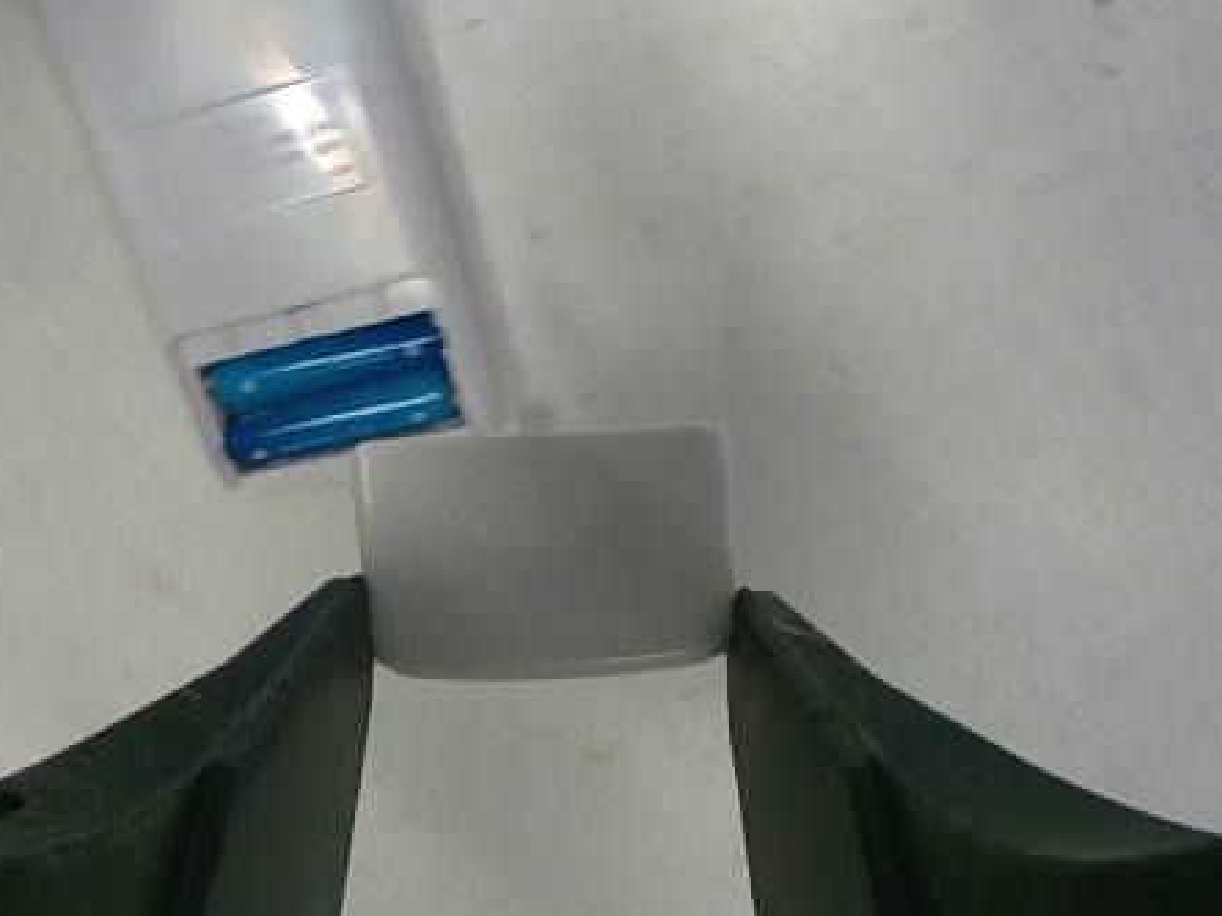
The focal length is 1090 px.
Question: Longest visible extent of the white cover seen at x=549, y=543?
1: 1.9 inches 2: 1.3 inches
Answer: 1

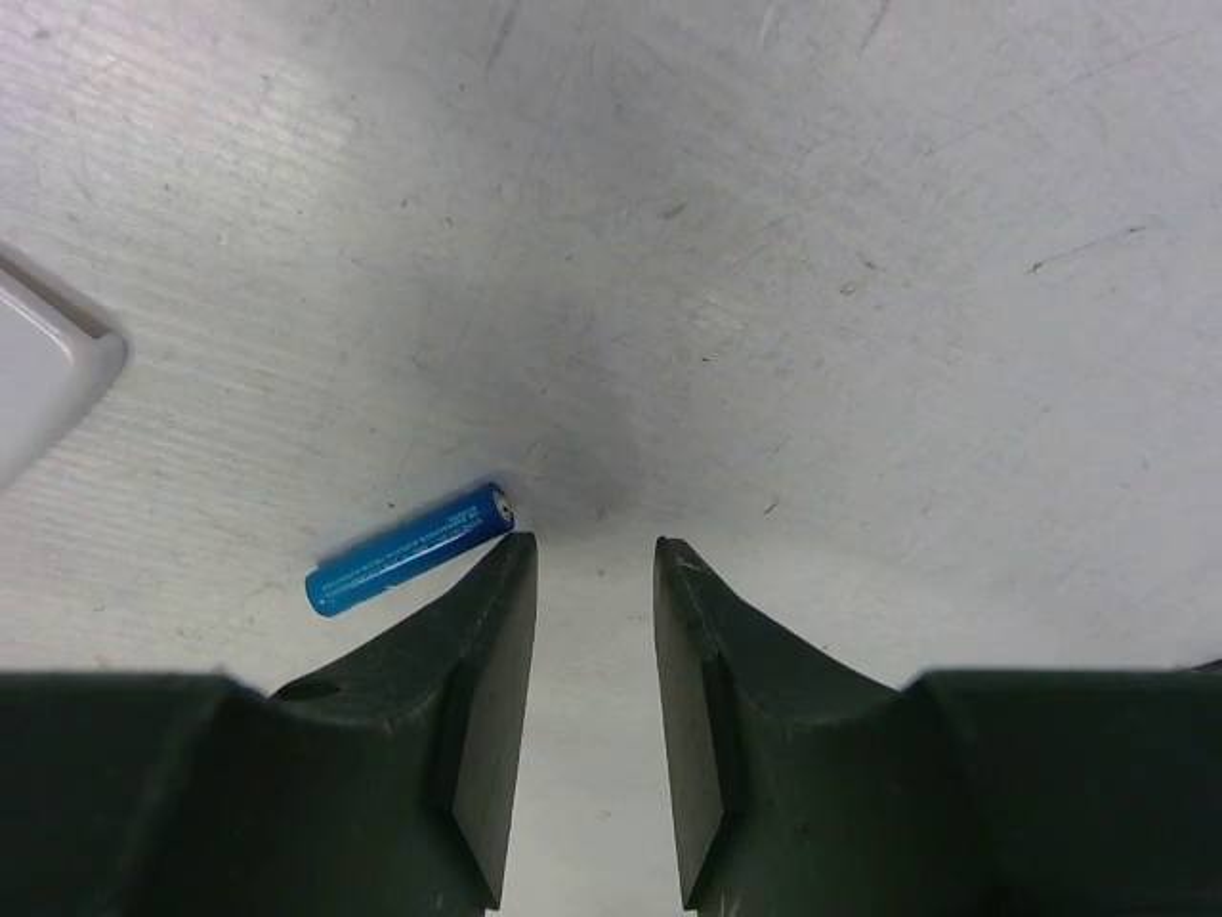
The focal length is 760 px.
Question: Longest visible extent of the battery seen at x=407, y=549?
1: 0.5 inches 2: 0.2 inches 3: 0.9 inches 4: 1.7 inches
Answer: 4

